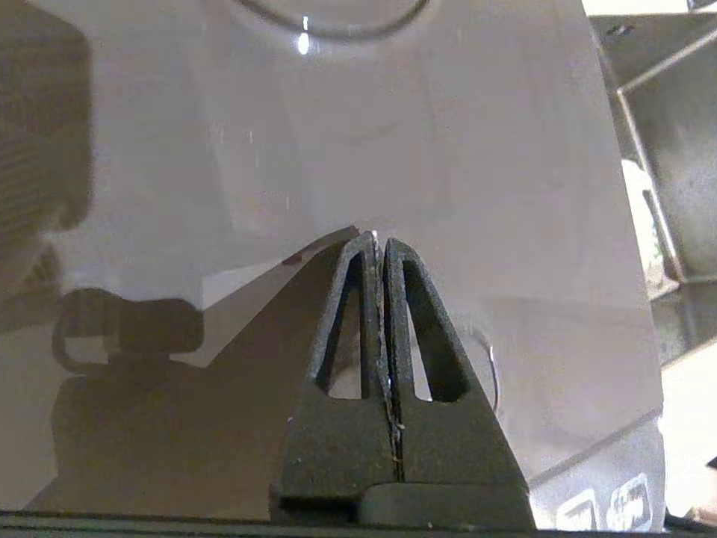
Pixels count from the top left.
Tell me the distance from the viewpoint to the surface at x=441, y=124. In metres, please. Its depth is about 0.191 m.
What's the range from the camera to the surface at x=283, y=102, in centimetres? Somewhere near 16.5 cm.
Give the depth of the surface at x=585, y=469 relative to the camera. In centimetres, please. Maybe 18.4 cm.
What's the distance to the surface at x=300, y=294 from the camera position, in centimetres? About 15.7 cm from the camera.
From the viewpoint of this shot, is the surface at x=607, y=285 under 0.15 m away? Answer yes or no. No
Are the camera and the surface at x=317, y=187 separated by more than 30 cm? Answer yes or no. No
